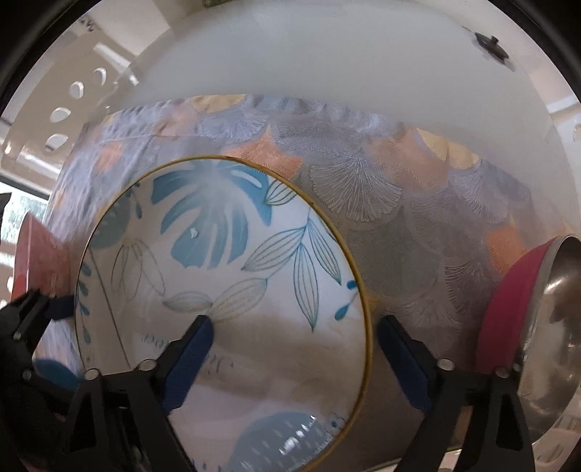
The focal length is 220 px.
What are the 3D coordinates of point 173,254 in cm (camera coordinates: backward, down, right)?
(-12.3, 0.0, -7.2)

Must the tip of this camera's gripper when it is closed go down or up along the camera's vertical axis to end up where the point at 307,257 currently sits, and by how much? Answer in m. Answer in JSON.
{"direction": "up", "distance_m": 0.035}

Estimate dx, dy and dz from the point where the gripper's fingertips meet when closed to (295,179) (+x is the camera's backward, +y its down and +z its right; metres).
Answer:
(-0.002, -0.082, 0.002)

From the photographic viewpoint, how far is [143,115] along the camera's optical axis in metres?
0.17

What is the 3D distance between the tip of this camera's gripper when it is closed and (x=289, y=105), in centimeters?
14.5

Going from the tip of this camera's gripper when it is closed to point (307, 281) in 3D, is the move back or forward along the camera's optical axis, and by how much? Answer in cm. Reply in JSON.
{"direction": "back", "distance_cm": 2.4}

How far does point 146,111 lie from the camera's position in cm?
17.3

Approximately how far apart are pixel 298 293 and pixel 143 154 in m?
0.19

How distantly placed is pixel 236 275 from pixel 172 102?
0.632 ft

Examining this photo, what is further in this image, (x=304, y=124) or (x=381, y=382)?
(x=304, y=124)

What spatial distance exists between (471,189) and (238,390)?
0.19 meters

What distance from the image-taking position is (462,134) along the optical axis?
0.11 meters

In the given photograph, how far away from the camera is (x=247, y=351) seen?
0.11m

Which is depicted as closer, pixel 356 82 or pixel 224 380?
pixel 224 380

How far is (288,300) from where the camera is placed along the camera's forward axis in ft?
0.36

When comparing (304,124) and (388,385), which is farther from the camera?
(304,124)

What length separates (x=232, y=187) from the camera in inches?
4.33

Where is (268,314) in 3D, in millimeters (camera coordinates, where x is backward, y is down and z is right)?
(-111, 31, -11)

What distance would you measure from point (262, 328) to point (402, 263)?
0.275ft

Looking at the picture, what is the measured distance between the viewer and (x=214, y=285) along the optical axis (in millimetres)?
119

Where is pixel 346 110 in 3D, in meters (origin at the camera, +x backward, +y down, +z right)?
(-0.129, -0.099, 0.038)

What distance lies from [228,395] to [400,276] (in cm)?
11.4

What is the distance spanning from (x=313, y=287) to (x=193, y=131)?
154mm

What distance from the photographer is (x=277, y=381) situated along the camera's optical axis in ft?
0.33

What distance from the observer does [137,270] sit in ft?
0.41
